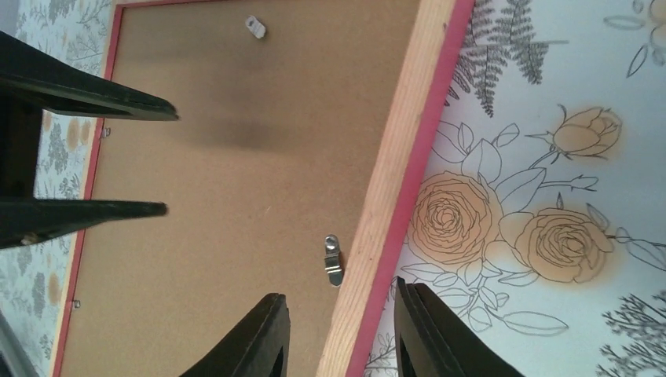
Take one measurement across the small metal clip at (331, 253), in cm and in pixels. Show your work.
Actual size ≈ 2.4 cm
Opposite edges: (329, 234), (336, 286)
Size in the image = √((336 - 329)² + (286 - 234)²) = 52 px
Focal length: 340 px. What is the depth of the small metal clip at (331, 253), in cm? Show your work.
Distance = focal length · actual size / size in the image = 340 · 2.4 / 52 = 15.7 cm
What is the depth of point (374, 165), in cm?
15.2
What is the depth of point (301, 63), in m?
0.182
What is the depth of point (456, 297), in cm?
13.9
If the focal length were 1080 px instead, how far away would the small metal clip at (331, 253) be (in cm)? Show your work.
Distance = focal length · actual size / size in the image = 1080 · 2.4 / 52 = 49.8 cm
